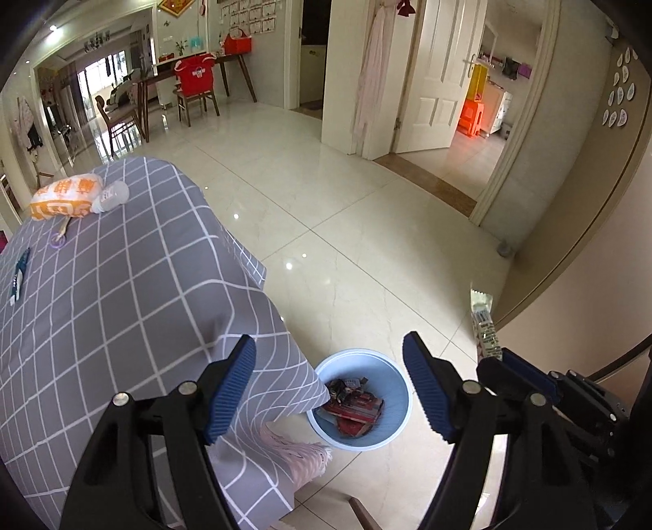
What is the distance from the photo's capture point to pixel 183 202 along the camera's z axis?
0.176m

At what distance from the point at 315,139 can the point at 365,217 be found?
3.284 feet

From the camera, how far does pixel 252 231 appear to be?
114.1 centimetres

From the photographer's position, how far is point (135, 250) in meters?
0.142

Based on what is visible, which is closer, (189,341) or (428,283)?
(189,341)

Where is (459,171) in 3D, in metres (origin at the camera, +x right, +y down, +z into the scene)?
(1.092, -0.839, 1.743)

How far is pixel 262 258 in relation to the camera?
1.051 metres

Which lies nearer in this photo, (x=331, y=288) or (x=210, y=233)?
(x=210, y=233)

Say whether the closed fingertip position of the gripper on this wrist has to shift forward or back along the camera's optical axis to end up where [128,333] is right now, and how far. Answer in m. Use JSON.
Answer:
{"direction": "back", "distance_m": 0.026}

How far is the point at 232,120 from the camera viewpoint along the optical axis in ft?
6.882

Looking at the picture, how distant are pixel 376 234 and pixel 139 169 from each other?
3.530 feet

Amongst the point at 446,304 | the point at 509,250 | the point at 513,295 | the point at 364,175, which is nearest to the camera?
the point at 513,295

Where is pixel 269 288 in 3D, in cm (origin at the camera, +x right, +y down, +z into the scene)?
(-23.2, 6.4, 96.5)

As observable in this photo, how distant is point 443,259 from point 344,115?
114.7cm

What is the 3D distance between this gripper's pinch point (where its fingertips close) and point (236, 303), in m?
0.063

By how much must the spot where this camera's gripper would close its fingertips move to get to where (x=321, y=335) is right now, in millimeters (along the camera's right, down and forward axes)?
(-24, 188, 736)

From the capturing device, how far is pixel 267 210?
1.234m

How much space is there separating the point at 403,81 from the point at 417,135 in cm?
53.4

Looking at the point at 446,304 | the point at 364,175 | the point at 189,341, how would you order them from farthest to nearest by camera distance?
1. the point at 364,175
2. the point at 446,304
3. the point at 189,341

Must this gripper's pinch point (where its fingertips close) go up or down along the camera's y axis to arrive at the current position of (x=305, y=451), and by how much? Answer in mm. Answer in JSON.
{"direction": "down", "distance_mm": 235}

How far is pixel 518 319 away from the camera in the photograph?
2.109ft

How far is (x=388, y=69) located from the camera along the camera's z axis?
109.5 centimetres

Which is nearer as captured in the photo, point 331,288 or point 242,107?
point 331,288

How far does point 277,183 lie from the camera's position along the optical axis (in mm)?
1390

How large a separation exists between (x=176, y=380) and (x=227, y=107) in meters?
3.377

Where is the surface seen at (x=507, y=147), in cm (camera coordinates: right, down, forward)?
(90.0, -62.7, 89.5)

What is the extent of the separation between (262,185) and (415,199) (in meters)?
0.918
